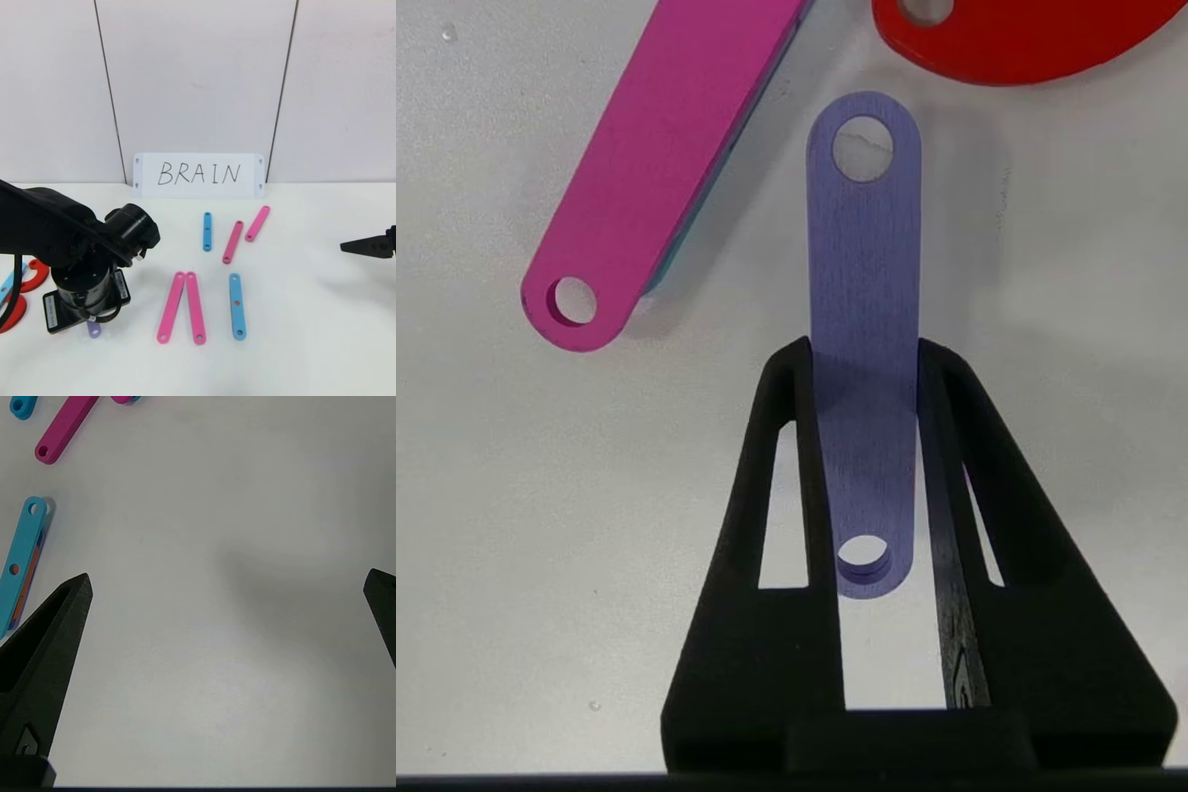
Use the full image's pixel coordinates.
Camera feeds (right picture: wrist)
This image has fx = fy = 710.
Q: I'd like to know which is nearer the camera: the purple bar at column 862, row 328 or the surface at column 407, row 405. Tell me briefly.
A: The purple bar at column 862, row 328 is closer to the camera.
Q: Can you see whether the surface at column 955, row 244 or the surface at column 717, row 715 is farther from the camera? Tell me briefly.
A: The farther one is the surface at column 955, row 244.
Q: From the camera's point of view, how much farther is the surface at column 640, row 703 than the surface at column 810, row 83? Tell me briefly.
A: Looks like 2.1 in.
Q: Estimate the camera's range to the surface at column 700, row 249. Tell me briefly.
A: Depth: 5.5 in.
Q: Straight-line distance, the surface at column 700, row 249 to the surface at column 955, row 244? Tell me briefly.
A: They're about 1.9 in apart.
